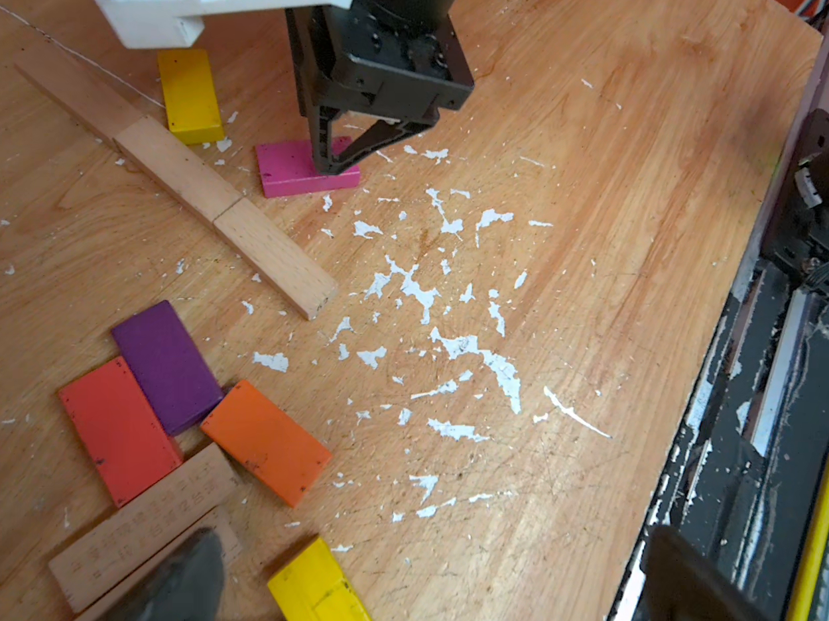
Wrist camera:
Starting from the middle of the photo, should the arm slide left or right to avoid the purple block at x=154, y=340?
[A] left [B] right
B

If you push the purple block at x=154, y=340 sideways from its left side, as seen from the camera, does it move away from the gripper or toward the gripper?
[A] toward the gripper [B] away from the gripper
A

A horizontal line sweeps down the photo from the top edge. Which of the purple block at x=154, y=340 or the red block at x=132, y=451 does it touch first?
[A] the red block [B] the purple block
B

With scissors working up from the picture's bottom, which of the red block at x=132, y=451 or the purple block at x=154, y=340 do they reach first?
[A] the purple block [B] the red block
B

